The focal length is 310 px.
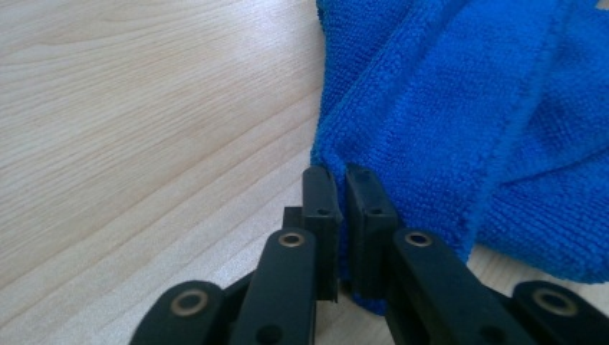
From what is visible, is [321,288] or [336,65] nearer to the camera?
[321,288]

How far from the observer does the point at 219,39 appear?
0.156 meters

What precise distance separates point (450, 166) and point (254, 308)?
0.071m

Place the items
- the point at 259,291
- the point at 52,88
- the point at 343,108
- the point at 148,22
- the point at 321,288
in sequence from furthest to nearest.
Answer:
the point at 148,22 > the point at 52,88 > the point at 343,108 > the point at 321,288 > the point at 259,291

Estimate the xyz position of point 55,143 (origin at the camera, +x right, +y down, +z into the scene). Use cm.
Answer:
(-10.0, -1.2, 12.3)

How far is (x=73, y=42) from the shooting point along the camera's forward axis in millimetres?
150

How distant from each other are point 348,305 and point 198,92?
0.351 ft

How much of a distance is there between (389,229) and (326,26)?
3.69 inches

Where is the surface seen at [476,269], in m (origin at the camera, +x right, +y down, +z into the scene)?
(0.052, 0.030, 0.095)

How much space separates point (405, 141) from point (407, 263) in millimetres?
50

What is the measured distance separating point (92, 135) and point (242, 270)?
3.30 inches

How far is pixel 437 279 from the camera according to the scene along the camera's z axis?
57mm

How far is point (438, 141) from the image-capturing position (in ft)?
0.323

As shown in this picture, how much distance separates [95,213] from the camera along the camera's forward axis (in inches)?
4.36

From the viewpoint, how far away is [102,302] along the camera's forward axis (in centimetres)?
9.7

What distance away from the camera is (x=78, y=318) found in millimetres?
95

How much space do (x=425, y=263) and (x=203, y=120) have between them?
10.6cm

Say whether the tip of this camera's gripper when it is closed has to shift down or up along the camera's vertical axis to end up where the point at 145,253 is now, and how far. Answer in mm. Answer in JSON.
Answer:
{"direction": "down", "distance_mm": 20}

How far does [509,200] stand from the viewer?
9.2 centimetres

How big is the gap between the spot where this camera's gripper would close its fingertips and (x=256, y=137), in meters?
0.040

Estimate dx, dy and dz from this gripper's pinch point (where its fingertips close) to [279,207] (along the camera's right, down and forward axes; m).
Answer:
(-0.019, 0.005, 0.002)

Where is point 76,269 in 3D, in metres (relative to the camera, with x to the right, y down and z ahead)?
(-0.075, 0.032, 0.102)

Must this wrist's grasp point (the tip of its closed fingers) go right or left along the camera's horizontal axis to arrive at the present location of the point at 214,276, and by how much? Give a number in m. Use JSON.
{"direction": "left", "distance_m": 0.039}

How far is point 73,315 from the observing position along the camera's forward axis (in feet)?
0.313

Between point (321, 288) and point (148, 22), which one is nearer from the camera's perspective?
point (321, 288)

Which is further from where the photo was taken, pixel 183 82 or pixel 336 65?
pixel 183 82

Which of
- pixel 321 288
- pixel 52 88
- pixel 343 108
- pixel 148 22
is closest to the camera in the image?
pixel 321 288
